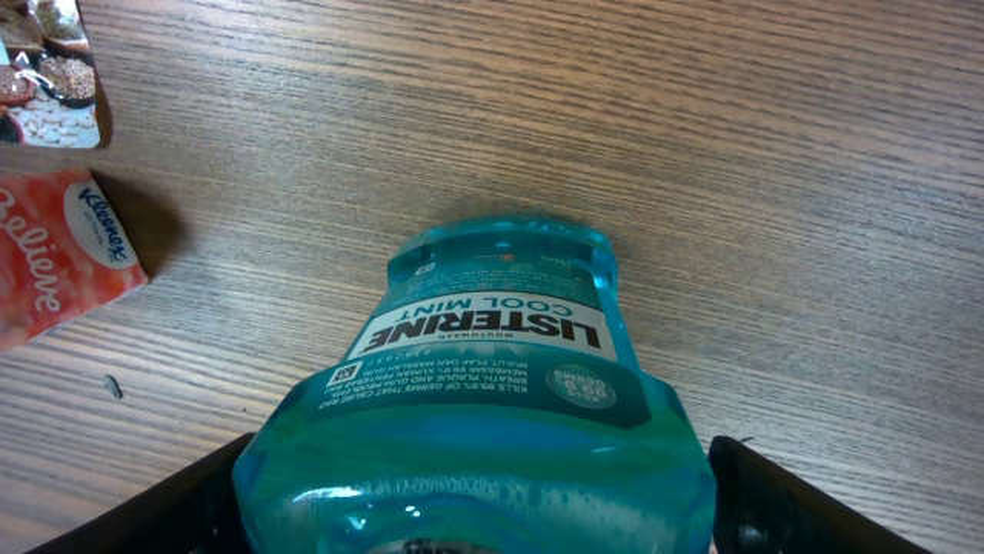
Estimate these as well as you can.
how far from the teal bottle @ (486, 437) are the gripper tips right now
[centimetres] 3.4
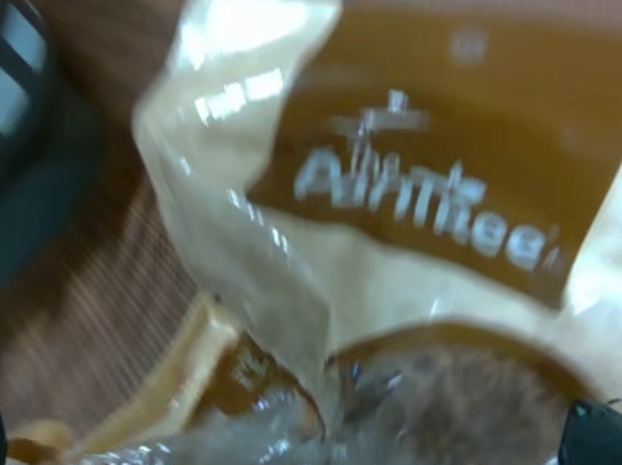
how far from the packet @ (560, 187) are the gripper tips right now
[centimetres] 7.1
